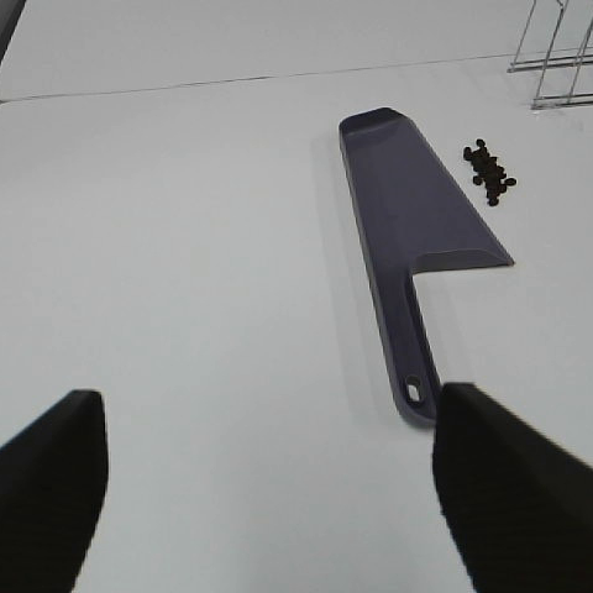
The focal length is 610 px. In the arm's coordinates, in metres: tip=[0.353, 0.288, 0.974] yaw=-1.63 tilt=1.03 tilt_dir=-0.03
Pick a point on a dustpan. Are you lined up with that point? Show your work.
Dustpan: at (418, 222)
Going straight down, the gripper lands: below the image
Gap right in the image ≈ 0.120 m
Gap up in the image ≈ 0.291 m
Image right, in the arm's axes = (cos(yaw), sin(yaw)) = (cos(-1.63), sin(-1.63)) = (-0.059, -0.998)
Image up, in the arm's axes = (-sin(yaw), cos(yaw)) = (0.998, -0.059)
Move = gap right × image right + gap up × image up = 0.120 × (-0.059, -0.998) + 0.291 × (0.998, -0.059) = (0.283, -0.137) m
Goal = tip + move = (0.353, 0.288) + (0.283, -0.137) = (0.636, 0.151) m
Distance to move = √(0.283² + (-0.137)²) = 0.314 m
Lined up (within 0.02 m)? 0.314 ≥ 0.02, so no
